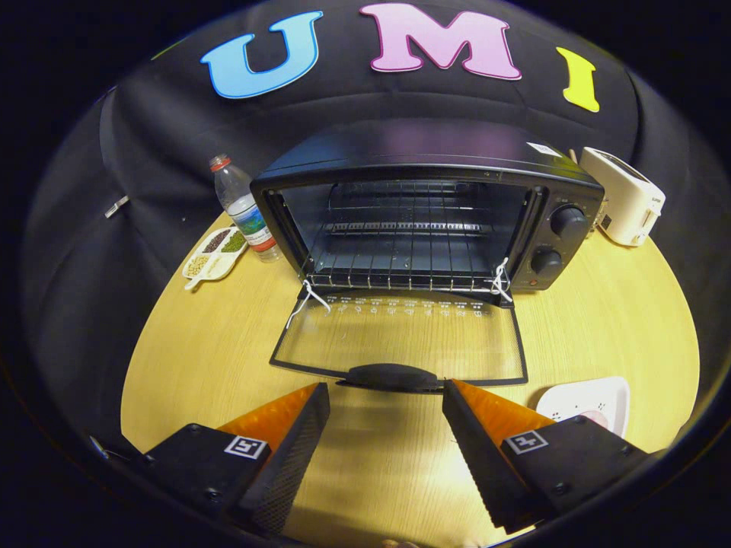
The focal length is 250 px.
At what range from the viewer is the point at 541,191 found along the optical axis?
0.169 meters

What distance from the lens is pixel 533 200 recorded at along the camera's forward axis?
0.594 feet

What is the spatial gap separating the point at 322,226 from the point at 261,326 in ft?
0.609

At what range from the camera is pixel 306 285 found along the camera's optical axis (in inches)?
12.05

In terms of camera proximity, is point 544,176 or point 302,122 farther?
point 302,122

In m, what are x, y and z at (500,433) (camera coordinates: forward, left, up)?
(0.070, -0.054, -0.075)

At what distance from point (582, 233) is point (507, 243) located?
9.0 cm

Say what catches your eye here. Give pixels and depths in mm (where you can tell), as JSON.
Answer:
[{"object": "clear plastic water bottle", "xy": [241, 204]}, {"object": "white pop-up toaster", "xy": [625, 196]}, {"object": "white divided dish", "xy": [216, 255], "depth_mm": 440}, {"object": "white plate", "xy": [589, 399]}, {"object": "black toaster oven", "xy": [425, 221]}, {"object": "wire rack", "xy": [402, 262]}]

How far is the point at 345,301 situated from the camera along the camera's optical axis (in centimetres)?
32.7

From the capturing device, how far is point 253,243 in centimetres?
37.2

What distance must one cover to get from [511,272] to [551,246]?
0.063 m

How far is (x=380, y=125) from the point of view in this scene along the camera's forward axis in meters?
0.303

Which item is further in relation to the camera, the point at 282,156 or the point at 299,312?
the point at 299,312

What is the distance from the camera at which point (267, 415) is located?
0.098m

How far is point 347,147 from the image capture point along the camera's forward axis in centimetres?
23.4

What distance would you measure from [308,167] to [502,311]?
29.1 centimetres

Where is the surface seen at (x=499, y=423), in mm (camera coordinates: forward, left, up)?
(78, -57, -75)

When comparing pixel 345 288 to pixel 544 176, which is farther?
pixel 345 288
